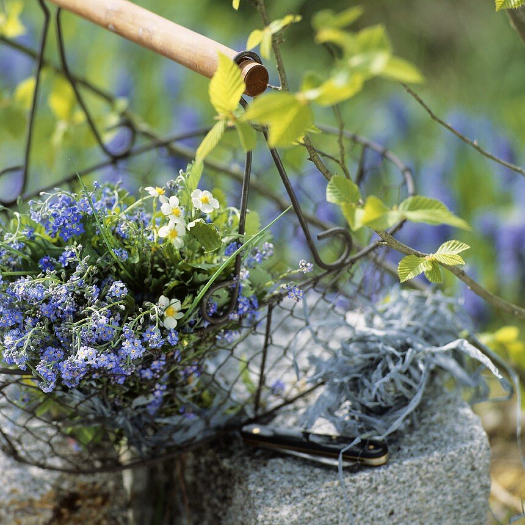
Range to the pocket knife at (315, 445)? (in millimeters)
716 millimeters.

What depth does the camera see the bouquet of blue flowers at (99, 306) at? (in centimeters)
65.0 centimeters.

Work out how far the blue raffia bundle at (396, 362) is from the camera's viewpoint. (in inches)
29.3 inches.

